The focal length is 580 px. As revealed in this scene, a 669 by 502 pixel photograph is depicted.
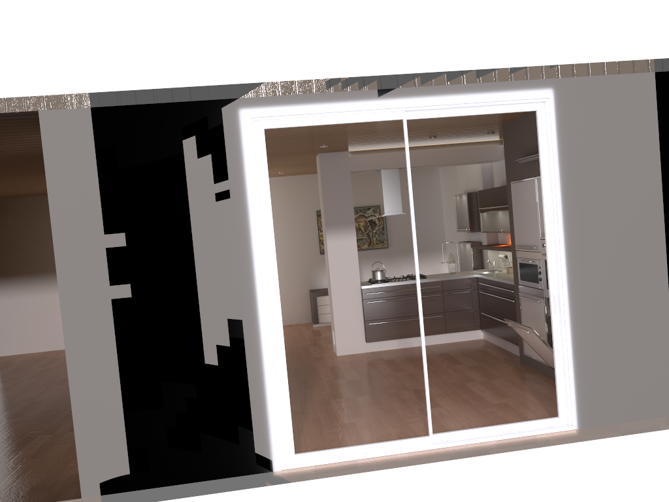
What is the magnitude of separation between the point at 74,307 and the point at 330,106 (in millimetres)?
2286

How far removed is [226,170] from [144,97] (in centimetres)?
75

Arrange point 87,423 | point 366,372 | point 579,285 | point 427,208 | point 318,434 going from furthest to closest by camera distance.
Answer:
point 427,208 > point 366,372 > point 318,434 > point 579,285 > point 87,423

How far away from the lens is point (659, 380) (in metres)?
4.56

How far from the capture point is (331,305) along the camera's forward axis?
7.84 metres

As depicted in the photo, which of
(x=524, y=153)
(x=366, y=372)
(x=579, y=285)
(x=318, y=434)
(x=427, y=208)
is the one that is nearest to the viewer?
(x=579, y=285)

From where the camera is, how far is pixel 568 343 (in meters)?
4.47

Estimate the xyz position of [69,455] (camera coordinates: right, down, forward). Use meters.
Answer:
(-2.25, 1.74, 4.91)

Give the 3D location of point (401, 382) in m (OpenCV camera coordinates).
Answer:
(0.72, 1.41, 6.24)

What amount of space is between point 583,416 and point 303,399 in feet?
8.77

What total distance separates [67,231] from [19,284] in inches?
278

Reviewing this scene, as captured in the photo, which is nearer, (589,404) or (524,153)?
(589,404)

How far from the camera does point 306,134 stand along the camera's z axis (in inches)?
236

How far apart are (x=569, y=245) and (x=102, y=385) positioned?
3.58 meters

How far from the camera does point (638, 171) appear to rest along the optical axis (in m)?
4.48

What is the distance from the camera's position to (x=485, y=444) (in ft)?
14.5

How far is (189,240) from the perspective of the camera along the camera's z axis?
4.09 metres

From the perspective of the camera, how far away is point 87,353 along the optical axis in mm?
4033

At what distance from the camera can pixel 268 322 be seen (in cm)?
418

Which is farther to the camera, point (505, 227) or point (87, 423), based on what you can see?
point (505, 227)

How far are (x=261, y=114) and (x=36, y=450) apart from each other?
11.8 ft

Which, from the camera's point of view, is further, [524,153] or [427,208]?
[427,208]

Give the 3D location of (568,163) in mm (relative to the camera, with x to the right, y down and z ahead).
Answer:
(1784, -664, 4412)
